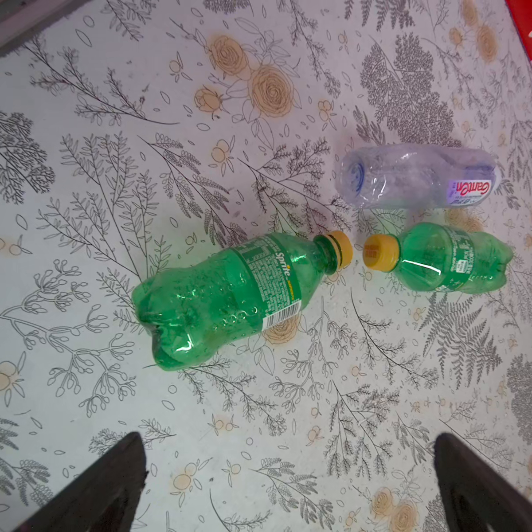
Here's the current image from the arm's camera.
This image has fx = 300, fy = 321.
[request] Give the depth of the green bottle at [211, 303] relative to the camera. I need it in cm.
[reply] About 18.1 centimeters.
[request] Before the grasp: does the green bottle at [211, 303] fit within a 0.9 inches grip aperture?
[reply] Nope.
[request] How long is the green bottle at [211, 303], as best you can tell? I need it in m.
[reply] About 0.157 meters.
